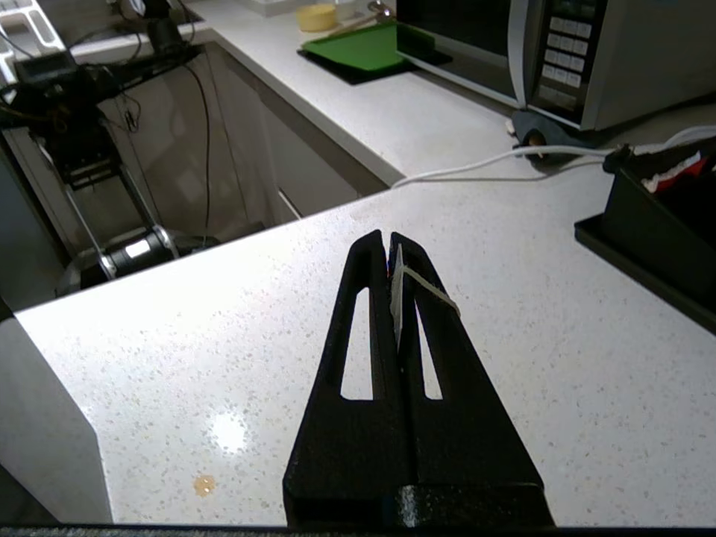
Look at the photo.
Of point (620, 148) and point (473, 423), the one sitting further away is point (620, 148).
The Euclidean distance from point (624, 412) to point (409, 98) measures 26 inches.
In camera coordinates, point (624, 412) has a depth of 14 inches.
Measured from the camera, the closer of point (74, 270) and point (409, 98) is point (409, 98).
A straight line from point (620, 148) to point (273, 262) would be 18 inches long.
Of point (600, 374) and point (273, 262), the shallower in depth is point (600, 374).
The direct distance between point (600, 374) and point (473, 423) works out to 14 inches.
